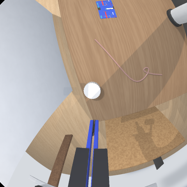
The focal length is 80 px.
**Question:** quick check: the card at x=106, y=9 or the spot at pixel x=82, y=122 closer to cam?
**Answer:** The card at x=106, y=9 is in front.

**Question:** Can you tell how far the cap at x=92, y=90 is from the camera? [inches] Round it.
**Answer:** The depth is 10 in.

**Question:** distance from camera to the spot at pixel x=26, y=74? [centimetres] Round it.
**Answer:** Maybe 37 cm.

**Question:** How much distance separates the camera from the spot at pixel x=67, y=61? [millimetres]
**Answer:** The depth is 886 mm.

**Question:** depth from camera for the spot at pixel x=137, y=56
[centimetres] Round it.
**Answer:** That's 22 cm.

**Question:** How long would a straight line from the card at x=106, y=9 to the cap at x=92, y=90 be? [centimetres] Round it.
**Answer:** Best guess: 28 cm.

